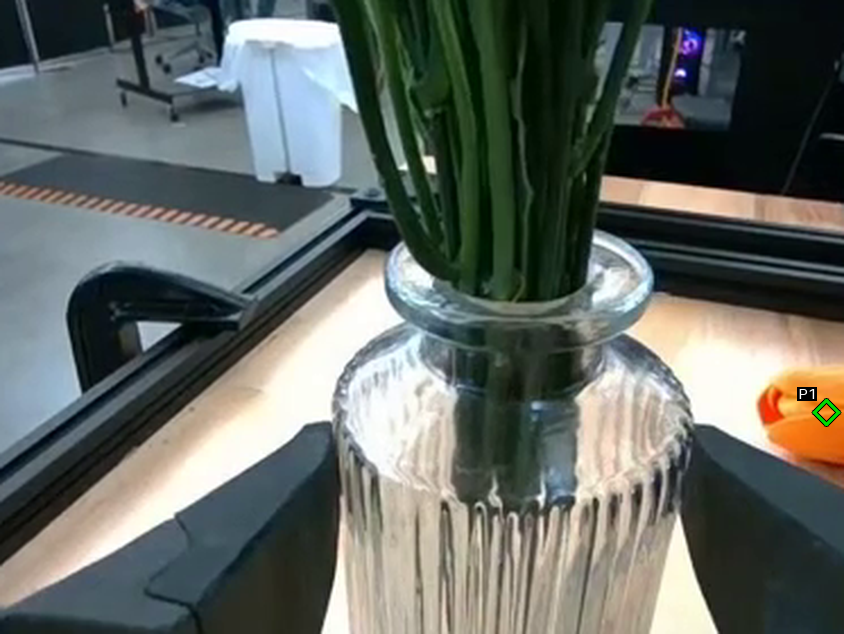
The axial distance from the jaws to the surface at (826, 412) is 127mm.
